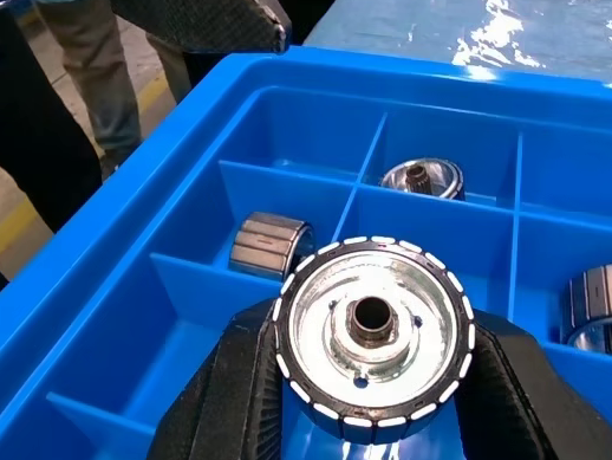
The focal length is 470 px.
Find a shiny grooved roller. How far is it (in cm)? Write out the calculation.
Location: (372, 316)
Endpoints: (295, 271), (446, 400)
Size in the image = √((446 − 295)² + (400 − 271)²) = 199 px
Real size ≈ 3.6 cm
Distance = focal length × real size / size in the image = 470 × 3.6 / 199 = 8.5 cm
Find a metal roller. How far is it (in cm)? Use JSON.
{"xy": [273, 241], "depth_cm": 15.0}
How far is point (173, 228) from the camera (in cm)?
15.1
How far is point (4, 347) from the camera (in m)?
0.10
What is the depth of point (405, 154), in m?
0.19
